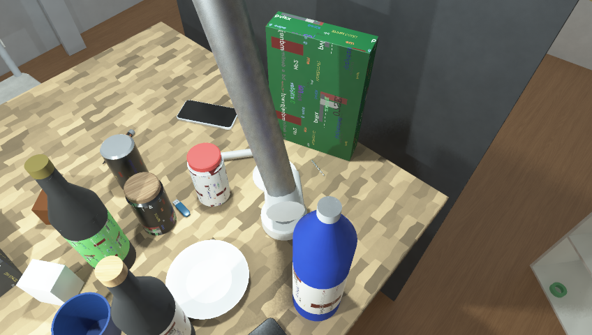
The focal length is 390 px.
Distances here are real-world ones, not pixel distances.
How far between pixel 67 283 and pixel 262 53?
757 millimetres

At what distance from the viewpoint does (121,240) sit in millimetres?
697

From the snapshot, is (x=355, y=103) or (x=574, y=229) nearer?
(x=355, y=103)

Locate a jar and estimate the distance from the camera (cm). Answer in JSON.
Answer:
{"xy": [209, 174], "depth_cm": 74.4}

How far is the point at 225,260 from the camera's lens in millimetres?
756

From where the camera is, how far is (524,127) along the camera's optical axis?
2129 mm

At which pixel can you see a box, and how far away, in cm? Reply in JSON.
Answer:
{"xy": [319, 82], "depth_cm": 77.2}

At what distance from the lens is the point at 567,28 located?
2370 mm

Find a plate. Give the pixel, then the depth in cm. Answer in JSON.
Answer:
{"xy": [208, 278], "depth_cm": 73.6}

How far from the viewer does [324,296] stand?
0.60 metres

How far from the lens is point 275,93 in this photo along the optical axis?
2.781 ft

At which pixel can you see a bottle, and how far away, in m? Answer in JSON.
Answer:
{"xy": [322, 259], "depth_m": 0.506}

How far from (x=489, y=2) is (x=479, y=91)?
16.8 centimetres

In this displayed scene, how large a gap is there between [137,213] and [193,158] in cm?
14.2

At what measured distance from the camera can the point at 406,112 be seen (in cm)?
89.9

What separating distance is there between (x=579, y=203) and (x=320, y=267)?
6.060 ft

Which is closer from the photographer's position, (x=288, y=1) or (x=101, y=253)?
(x=101, y=253)

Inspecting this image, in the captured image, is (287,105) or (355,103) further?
(287,105)

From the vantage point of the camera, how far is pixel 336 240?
1.628 feet

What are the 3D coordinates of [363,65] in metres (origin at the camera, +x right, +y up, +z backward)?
(0.120, 0.182, -0.701)

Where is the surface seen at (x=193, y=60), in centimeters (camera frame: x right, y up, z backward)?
(-29.5, 30.9, -113.7)
